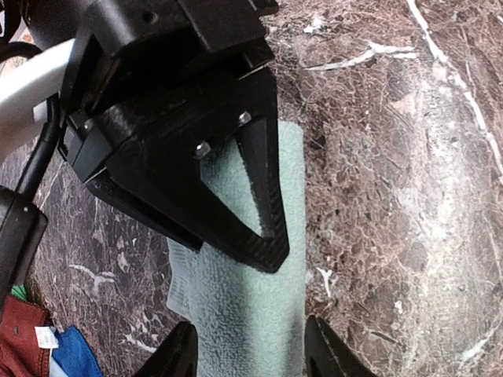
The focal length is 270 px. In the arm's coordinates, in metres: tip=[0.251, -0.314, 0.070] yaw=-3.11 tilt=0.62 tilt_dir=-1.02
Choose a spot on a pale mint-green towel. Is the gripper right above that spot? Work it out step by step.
Pale mint-green towel: at (240, 313)
Where the gripper would land: (259, 322)
Error right in the image: about -0.008 m
Error up in the image: about 0.004 m
Image right, in the arm's axes = (cos(yaw), sin(yaw)) = (cos(-3.11), sin(-3.11)) = (-1.000, -0.032)
Image up, in the arm's axes = (-sin(yaw), cos(yaw)) = (0.032, -1.000)
Move = error right * image right + error up * image up = -0.008 * (-1.000, -0.032) + 0.004 * (0.032, -1.000) = (0.008, -0.004) m
Target = tip + move = (0.251, -0.314) + (0.008, -0.004) = (0.259, -0.318) m
Length of the move = sqrt(0.008^2 + (-0.004)^2) = 0.009 m
Lined up (within 0.02 m)? 0.009 < 0.02, so yes
